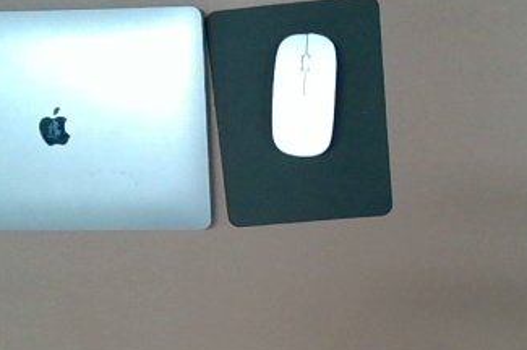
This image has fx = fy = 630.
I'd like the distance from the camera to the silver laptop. 24.0 in
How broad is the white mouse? 2.3 in
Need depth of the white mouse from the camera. 23.1 in
